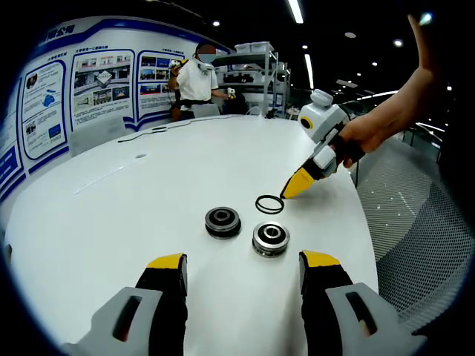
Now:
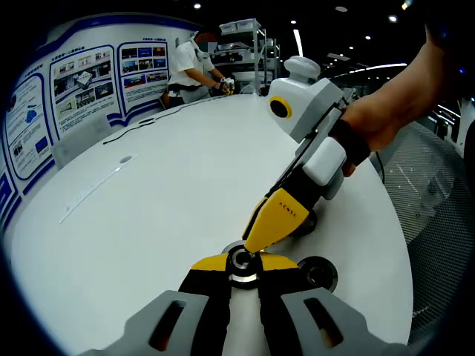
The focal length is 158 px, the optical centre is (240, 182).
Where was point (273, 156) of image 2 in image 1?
[261, 164]
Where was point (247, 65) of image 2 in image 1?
[257, 87]
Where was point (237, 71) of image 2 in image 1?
[247, 92]
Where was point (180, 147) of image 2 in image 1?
[188, 152]
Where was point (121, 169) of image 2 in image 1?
[133, 164]
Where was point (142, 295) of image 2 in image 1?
[143, 239]
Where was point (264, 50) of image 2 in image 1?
[275, 74]
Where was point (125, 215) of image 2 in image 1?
[139, 191]
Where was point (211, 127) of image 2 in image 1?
[216, 140]
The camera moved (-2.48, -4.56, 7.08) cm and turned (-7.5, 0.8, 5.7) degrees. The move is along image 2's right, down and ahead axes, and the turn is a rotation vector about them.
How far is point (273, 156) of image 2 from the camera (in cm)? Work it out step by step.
In image 1: (261, 164)
Lens distortion: small
With the camera's turn undone = (261, 164) rotated by (7.5, -0.8, -5.7) degrees = (256, 141)
Disparity in x = 256 - 273 = -17 px
Pixels from centre = 256 - 240 = 16 px
Depth = (focal length * move right - pixels from centre * move ahead) / disparity = (158 * (-2.48) - 16 * 7.08) / (-17) = (-391.84 - 113.28) / (-17) = -505.12 / (-17) = 29.7 cm
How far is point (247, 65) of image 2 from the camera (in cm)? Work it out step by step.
In image 1: (257, 87)
Lens distortion: too large to triangulate
Depth ~ 194.2 cm
